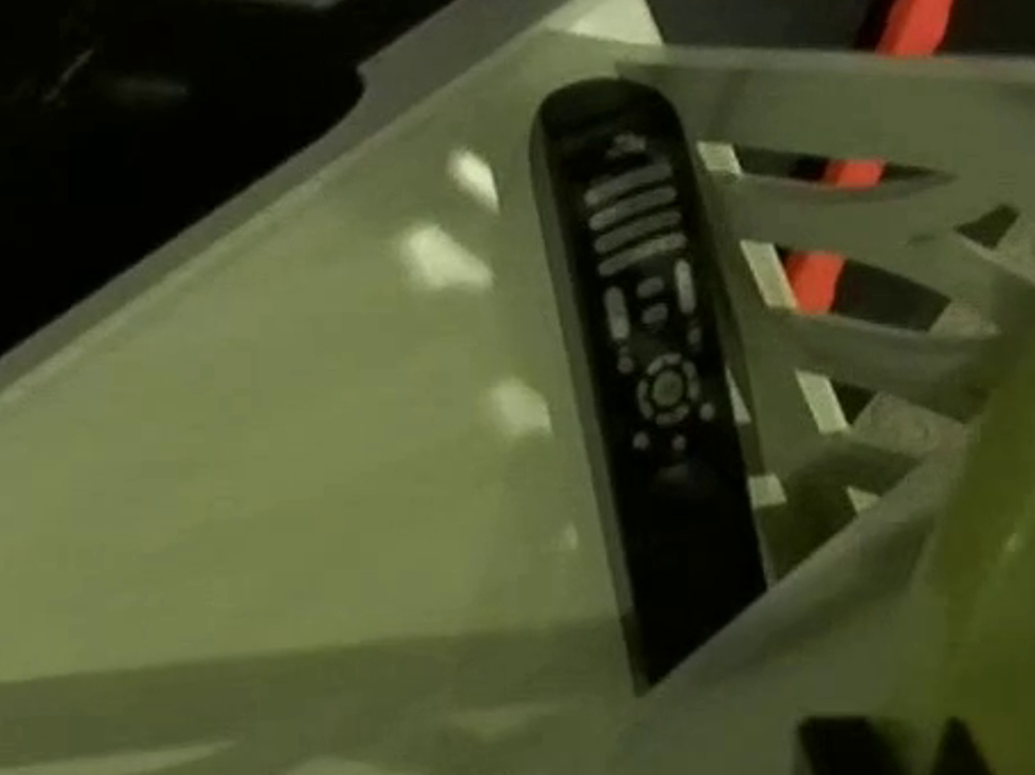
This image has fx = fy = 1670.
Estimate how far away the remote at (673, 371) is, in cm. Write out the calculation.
Actual size: about 5.3 cm
Opposite edges: (584, 389), (725, 361)
Size in the image = sqrt((725 - 584)^2 + (389 - 361)^2) = 144 px
Distance from the camera = focal length * actual size / size in the image = 1670 * 5.3 / 144 = 61.5 cm
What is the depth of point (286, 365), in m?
0.568
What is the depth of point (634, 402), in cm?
59.8
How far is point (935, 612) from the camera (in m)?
0.161
